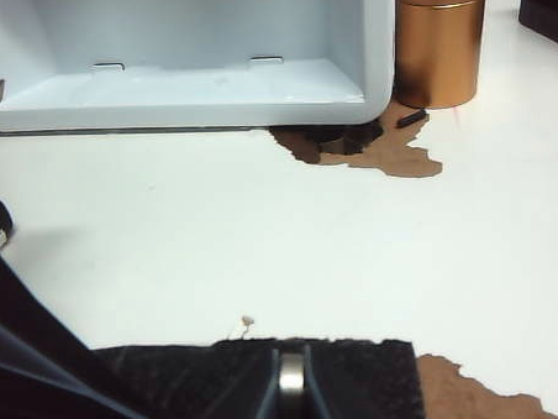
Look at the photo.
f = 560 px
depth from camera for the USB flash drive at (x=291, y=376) It's 9.3 centimetres away.
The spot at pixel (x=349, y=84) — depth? About 27.5 centimetres.
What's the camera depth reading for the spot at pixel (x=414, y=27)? 25.8 centimetres, roughly.
